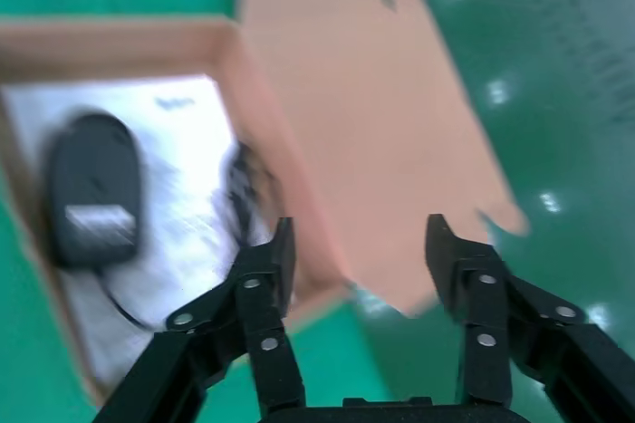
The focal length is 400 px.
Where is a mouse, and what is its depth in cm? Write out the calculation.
Location: (97, 200)
Edge pixels: (91, 113), (91, 270)
Apparent size = 270 − 113 = 157 px
Physical size ≈ 11.3 cm
Distance = focal length × physical size ÷ apparent size = 400 × 11.3 ÷ 157 = 28.8 cm
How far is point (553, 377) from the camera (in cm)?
10.0
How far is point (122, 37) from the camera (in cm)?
29.2
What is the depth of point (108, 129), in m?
0.285
